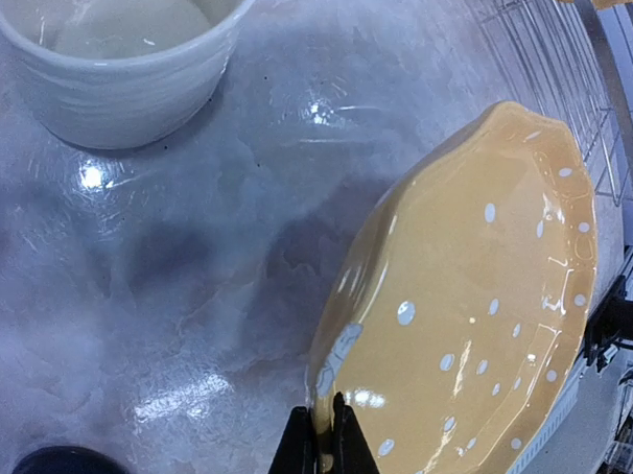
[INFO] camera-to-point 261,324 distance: 18.6 centimetres
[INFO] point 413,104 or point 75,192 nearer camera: point 75,192
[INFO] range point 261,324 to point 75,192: 11.2 centimetres
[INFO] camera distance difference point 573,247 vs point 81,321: 2.4 centimetres
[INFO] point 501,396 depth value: 16.1 centimetres
